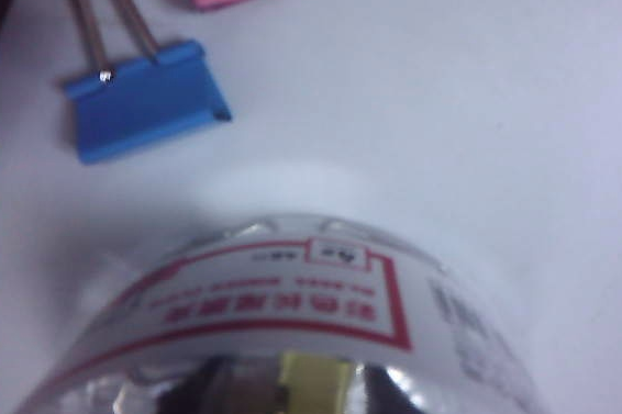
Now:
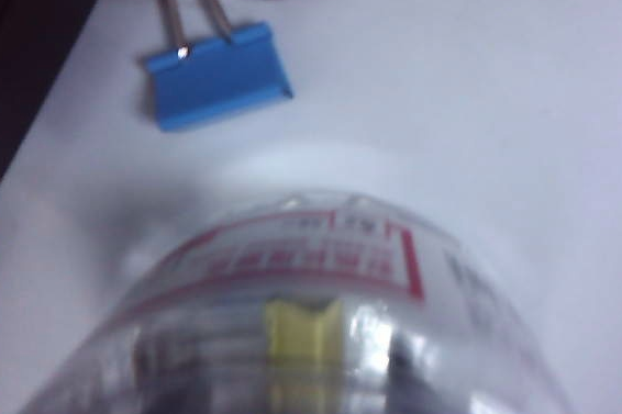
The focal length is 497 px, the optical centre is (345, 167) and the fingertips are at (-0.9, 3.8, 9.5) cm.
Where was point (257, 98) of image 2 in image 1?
[192, 122]
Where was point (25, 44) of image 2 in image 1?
out of view
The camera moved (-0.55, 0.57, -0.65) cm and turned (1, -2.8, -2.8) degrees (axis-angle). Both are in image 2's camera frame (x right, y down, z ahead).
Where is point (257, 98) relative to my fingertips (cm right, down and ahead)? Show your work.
Match in image 1: (192, 122)
Lens distortion: small
Without the rotation = (192, 122) rotated by (-1, 2.8, 2.8) degrees = (221, 125)
Shift in x = 221 − 257 = -36 px
Pixels from centre = 221 − 345 = -124 px
Depth = (focal length × move right − pixels from centre × move ahead) / shift = (497 × (-0.55) − (-124) × (-0.65)) / (-36) = (-273.35 − 80.6) / (-36) = -353.95 / (-36) = 9.8 cm
Right of the camera = (x − centre x) × depth / focal length = (257 − 345) × 9.8 / 497 = -1.7 cm
Down from the camera = (y − centre y) × depth / focal length = (98 − 167) × 9.8 / 497 = -1.4 cm
From the fingertips = (right, down, depth) − fingertips = (-1.7, -1.4, 9.8) − (-0.9, 3.8, 9.5) = (-0.8, -5.2, 0.3) cm
Between the fingers? no
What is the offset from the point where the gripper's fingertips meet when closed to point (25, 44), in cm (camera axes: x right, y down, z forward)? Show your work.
Match in image 1: out of view, so can't triangulate
Depth ≈ 8.7 cm
Right of the camera = (x − centre x) × depth / focal length = (25 − 345) × 8.7 / 497 = -5.6 cm
Down from the camera = (y − centre y) × depth / focal length = (44 − 167) × 8.7 / 497 = -2.2 cm
From the fingertips = (right, down, depth) − fingertips = (-5.6, -2.2, 8.7) − (-0.9, 3.8, 9.5) = (-4.7, -6.0, -0.8) cm
Between the fingers? no
